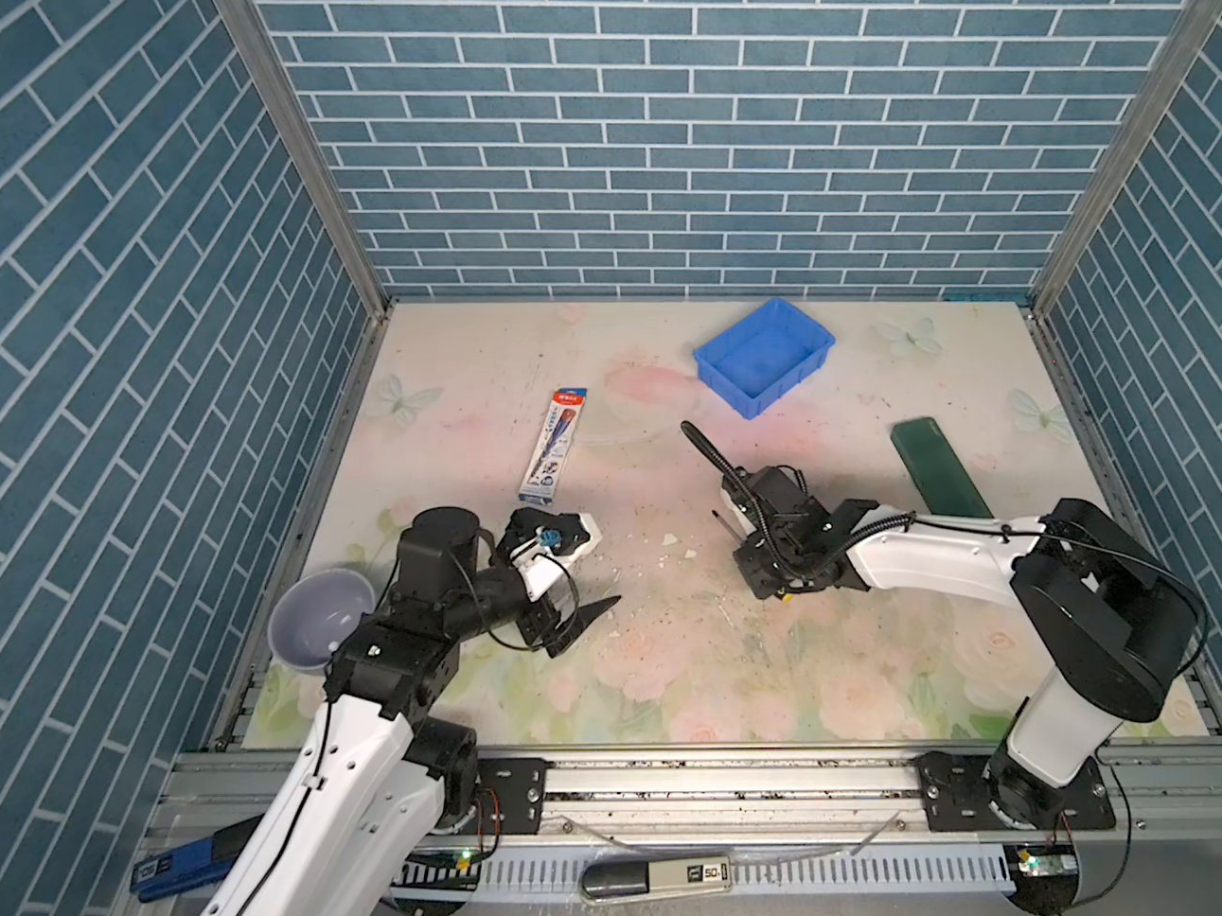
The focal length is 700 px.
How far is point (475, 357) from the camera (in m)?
1.158
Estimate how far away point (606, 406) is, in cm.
109.2
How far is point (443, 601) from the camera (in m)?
0.587
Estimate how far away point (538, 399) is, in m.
1.098
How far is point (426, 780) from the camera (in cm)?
62.8
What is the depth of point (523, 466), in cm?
101.5
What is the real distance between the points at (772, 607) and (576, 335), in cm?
55.8
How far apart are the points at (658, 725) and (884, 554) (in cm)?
37.4
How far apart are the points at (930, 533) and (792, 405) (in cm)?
51.9
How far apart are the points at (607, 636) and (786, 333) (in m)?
0.562
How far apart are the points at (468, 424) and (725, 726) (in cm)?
56.3
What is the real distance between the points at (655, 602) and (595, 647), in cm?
9.2
